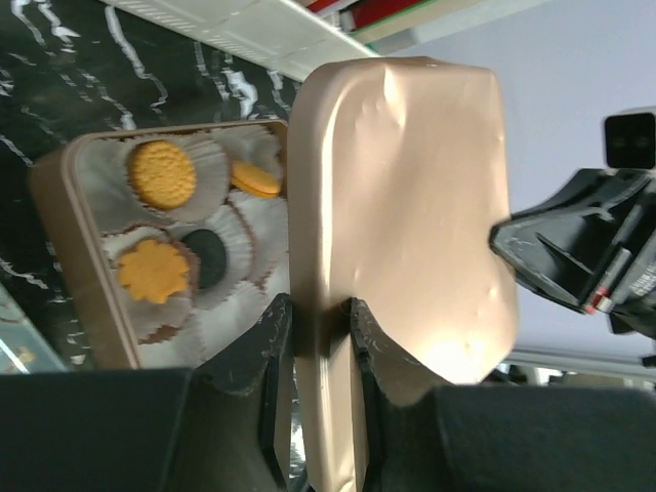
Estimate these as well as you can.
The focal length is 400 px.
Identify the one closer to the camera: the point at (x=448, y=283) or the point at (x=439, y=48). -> point at (x=448, y=283)
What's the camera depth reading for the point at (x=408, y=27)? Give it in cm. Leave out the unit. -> 35.3
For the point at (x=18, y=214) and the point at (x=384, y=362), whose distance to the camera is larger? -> point at (x=18, y=214)
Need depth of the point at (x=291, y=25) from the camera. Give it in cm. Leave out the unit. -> 31.6
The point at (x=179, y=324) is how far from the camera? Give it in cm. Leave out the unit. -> 27.6
